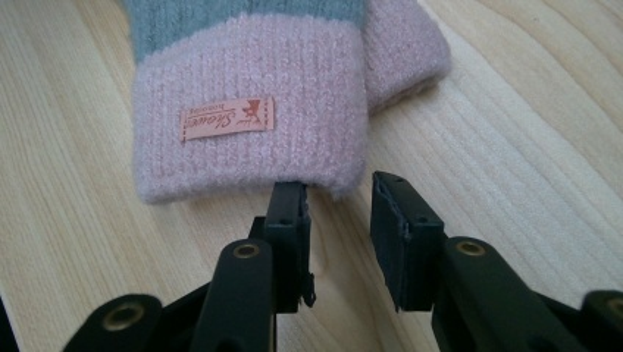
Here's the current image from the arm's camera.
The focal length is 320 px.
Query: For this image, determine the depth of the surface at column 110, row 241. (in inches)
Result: approximately 5.0 inches
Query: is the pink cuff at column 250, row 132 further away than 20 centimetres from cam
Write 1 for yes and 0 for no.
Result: 0
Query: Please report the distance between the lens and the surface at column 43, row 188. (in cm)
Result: approximately 13.6 centimetres
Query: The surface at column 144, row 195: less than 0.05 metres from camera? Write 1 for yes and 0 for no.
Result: 0
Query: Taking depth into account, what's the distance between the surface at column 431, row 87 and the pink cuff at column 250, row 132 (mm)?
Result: approximately 71 millimetres
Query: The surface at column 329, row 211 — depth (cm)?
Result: approximately 11.9 centimetres
